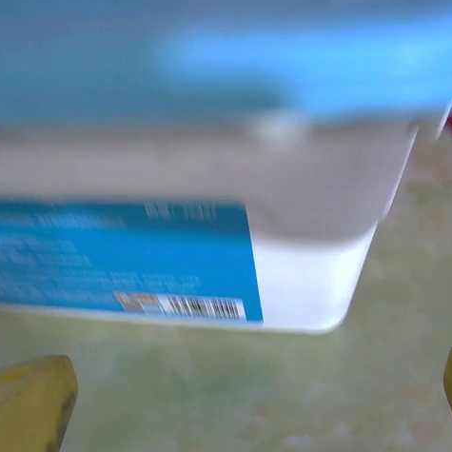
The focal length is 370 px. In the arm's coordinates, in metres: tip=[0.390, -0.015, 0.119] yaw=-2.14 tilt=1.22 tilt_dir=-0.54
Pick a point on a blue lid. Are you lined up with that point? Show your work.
Blue lid: at (230, 67)
Where the gripper would land if lowered vertically: below the image
Gap right in the image ≈ -0.001 m
Gap up in the image ≈ 0.043 m
Image right, in the arm's axes = (cos(yaw), sin(yaw)) = (cos(-2.14), sin(-2.14)) = (-0.539, -0.842)
Image up, in the arm's axes = (-sin(yaw), cos(yaw)) = (0.842, -0.539)
Move = gap right × image right + gap up × image up = -0.001 × (-0.539, -0.842) + 0.043 × (0.842, -0.539) = (0.037, -0.022) m
Goal = tip + move = (0.390, -0.015) + (0.037, -0.022) = (0.427, -0.037) m
Distance to move = √(0.037² + (-0.022)²) = 0.043 m
Lined up (within 0.02 m)? 0.043 ≥ 0.02, so no
